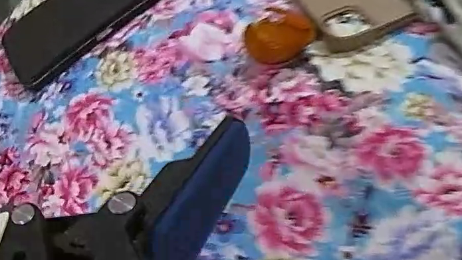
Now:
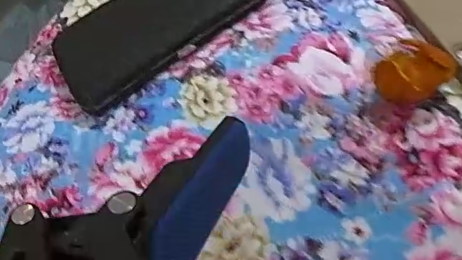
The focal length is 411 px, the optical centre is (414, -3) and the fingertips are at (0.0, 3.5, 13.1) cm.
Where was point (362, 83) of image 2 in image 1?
[239, 49]
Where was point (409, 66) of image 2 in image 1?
[270, 29]
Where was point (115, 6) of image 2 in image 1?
[51, 2]
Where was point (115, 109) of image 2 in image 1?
[49, 85]
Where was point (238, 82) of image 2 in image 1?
[141, 54]
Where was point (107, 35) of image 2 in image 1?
[44, 26]
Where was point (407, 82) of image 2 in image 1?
[265, 42]
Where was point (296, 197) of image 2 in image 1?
[175, 141]
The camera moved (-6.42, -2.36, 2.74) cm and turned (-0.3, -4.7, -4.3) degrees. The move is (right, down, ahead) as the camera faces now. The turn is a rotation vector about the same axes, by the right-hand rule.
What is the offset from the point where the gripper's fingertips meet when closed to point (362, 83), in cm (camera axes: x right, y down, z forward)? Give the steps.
In image 1: (239, 49)
Lens distortion: too large to triangulate
Depth by eye ≈ 22.5 cm
Right of the camera = (x − centre x) × depth / focal length = (362 − 414) × 22.5 / 411 = -2.8 cm
Down from the camera = (y − centre y) × depth / focal length = (83 − (-3)) × 22.5 / 411 = 4.7 cm
Offset = (right, down, depth) − fingertips = (-2.8, 4.7, 22.5) − (0.0, 3.5, 13.1) = (-2.8, 1.2, 9.4) cm
Between the fingers? no
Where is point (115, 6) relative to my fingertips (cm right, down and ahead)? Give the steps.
In image 1: (51, 2)
Lens distortion: too large to triangulate
Depth by eye ≈ 22.6 cm
Right of the camera ≈ -20.4 cm
Down from the camera ≈ 0.6 cm
Offset = (right, down, depth) − fingertips = (-20.4, 0.6, 22.6) − (0.0, 3.5, 13.1) = (-20.4, -2.9, 9.5) cm
Between the fingers? no
